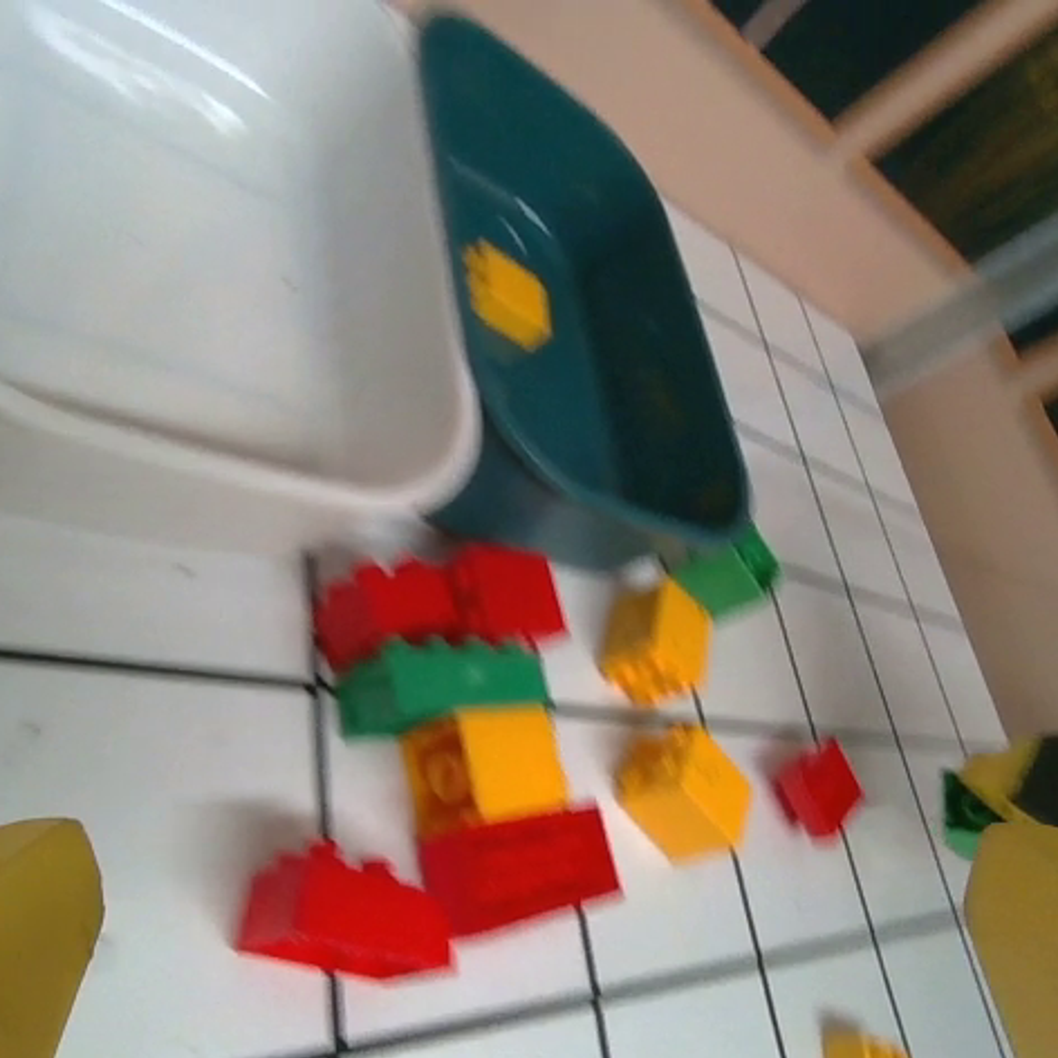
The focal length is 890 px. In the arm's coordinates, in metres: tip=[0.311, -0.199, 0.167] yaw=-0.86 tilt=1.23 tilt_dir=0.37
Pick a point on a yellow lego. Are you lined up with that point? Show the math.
Yellow lego: at (507, 294)
Spot straight below the gripper: (25, 1022)
Error right in the picture ≈ 0.106 m
Error up in the picture ≈ 0.304 m
Picture right, in the arm's axes = (cos(yaw), sin(yaw)) = (cos(-0.86), sin(-0.86)) = (0.652, -0.758)
Picture up, in the arm's axes = (-sin(yaw), cos(yaw)) = (0.758, 0.652)
Move = error right × picture right + error up × picture up = 0.106 × (0.652, -0.758) + 0.304 × (0.758, 0.652) = (0.300, 0.118) m
Target = tip + move = (0.311, -0.199) + (0.300, 0.118) = (0.611, -0.081) m
Length of the move = √(0.300² + 0.118²) = 0.322 m
Lined up (within 0.02 m)? 0.322 ≥ 0.02, so no
